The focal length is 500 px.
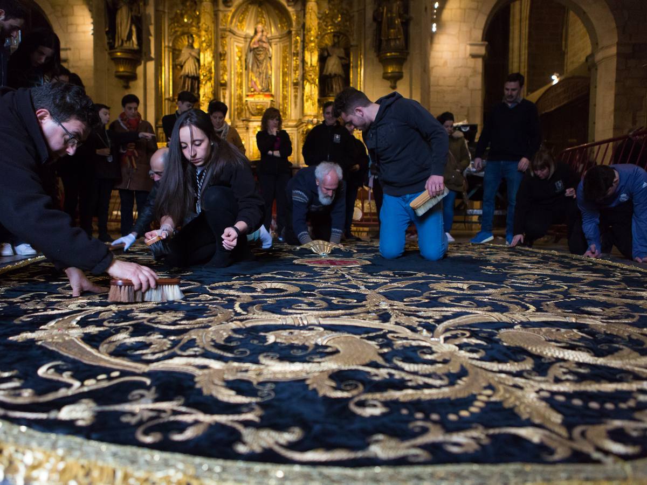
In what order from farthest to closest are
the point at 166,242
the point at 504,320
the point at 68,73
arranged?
the point at 68,73 > the point at 166,242 > the point at 504,320

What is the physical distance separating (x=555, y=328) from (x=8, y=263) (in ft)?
12.1

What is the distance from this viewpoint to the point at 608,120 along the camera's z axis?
434 inches

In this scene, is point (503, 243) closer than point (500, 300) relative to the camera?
No

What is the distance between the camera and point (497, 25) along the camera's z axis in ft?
62.9

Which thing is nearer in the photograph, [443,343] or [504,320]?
[443,343]

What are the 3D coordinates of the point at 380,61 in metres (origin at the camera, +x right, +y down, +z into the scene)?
(1.19, -3.79, 10.44)

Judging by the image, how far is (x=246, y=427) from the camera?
1.04 m

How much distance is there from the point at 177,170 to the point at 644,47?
11509 millimetres

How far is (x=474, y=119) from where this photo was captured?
1104 cm

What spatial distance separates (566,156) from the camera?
317 inches

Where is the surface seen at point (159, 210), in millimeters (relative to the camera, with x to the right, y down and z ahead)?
(-1122, -220, 3381)

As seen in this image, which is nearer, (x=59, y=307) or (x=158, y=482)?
(x=158, y=482)

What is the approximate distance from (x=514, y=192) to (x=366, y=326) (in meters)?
4.62

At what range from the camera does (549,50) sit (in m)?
18.4

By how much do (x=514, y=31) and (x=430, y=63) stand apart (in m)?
9.60

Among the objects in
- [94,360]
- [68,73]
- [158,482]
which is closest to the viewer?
[158,482]

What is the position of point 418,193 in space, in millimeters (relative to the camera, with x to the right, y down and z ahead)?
(790, -412, 4176)

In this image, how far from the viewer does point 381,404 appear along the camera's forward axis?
1169 mm

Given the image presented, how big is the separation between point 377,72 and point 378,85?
287mm

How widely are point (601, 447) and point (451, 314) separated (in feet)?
3.63

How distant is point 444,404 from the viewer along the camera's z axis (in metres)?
1.17

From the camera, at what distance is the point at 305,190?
4845mm
